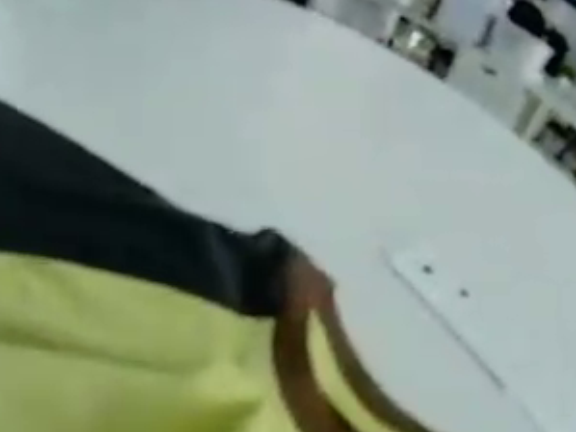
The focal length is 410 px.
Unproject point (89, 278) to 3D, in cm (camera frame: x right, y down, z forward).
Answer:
(-10.0, 3.1, 18.5)

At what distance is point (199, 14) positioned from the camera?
27.73 inches

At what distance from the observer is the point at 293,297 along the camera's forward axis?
21.2 cm

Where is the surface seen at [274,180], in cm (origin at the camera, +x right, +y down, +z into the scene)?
(-1.0, -2.8, 32.3)

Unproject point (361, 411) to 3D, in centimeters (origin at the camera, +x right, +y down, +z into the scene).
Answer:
(3.9, 9.5, 18.2)

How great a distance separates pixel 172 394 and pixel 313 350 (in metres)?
0.090

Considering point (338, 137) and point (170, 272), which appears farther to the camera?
point (338, 137)

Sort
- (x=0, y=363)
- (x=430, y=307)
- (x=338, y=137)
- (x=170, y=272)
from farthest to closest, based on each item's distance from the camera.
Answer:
(x=338, y=137) → (x=430, y=307) → (x=170, y=272) → (x=0, y=363)

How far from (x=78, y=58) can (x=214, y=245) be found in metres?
0.358

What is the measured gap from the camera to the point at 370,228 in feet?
1.029

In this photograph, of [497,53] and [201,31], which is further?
[497,53]

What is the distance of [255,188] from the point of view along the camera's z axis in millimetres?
309

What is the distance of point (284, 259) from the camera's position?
0.738ft

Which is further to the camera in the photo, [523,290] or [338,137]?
[338,137]

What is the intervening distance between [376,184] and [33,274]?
29.5 centimetres

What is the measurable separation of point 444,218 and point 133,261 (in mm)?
281

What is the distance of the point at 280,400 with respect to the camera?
0.170 m

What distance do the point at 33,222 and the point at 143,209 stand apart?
70 mm

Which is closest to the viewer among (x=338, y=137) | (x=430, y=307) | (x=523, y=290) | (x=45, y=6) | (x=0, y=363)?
(x=0, y=363)

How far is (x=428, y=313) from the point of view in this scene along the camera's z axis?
0.263 metres

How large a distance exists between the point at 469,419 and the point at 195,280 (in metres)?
0.185

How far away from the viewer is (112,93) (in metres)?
0.370

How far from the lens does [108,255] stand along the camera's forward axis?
208mm
